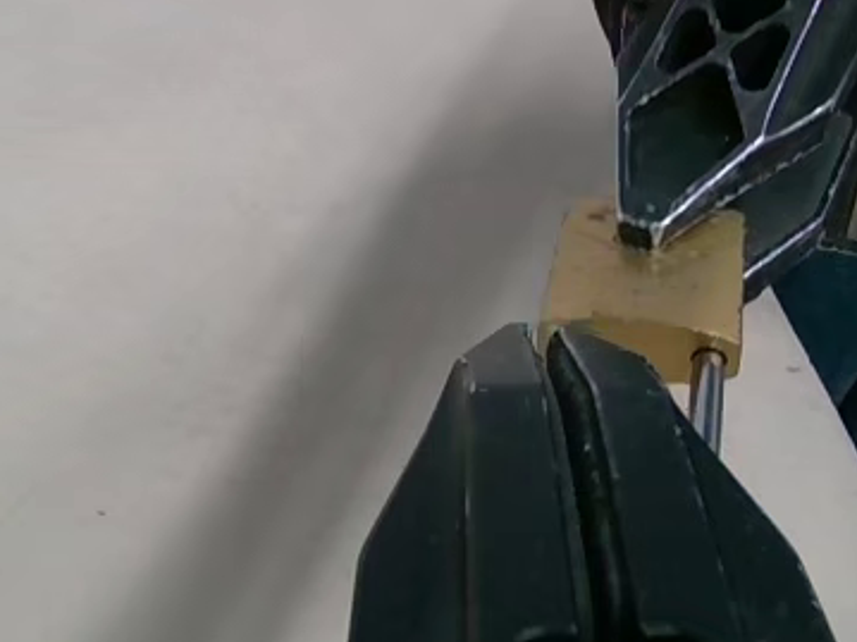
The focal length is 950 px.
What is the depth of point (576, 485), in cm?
7.1
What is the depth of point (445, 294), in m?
0.266
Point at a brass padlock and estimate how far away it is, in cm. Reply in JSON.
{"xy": [640, 289], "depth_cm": 10.7}
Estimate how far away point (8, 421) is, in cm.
19.5
